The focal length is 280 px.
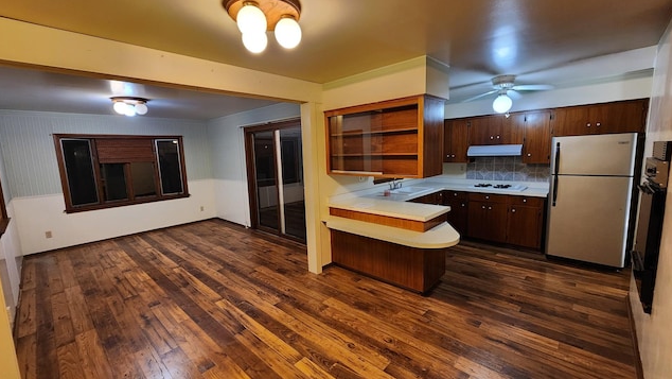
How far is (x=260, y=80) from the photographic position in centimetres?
276

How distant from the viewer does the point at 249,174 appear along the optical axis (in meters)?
5.56

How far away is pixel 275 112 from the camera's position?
185 inches

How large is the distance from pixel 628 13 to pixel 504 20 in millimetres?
762

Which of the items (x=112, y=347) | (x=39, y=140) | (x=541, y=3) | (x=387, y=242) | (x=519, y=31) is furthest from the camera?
(x=39, y=140)

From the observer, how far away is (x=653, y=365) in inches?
62.7

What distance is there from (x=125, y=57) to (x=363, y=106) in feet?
6.79

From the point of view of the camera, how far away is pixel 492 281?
126 inches

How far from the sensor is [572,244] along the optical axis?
3.54 m

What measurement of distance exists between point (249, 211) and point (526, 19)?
5.17m

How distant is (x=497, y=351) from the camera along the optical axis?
213 cm

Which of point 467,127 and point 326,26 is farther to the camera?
point 467,127

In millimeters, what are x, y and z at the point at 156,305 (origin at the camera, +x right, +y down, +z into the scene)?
(-1901, 1221, 2980)

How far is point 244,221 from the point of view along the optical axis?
19.4ft

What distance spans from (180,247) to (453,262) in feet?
14.1

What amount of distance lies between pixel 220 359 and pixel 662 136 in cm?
350

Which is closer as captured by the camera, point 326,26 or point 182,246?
point 326,26

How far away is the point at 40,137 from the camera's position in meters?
4.55

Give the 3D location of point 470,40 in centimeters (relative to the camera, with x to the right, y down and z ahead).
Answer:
(102, -113, 214)

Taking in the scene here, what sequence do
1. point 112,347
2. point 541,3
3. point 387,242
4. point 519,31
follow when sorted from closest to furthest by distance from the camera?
1. point 541,3
2. point 519,31
3. point 112,347
4. point 387,242

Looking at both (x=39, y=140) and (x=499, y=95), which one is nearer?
(x=499, y=95)

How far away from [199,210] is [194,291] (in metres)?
3.59

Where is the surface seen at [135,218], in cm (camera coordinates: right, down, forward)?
(-395, 56, 554)
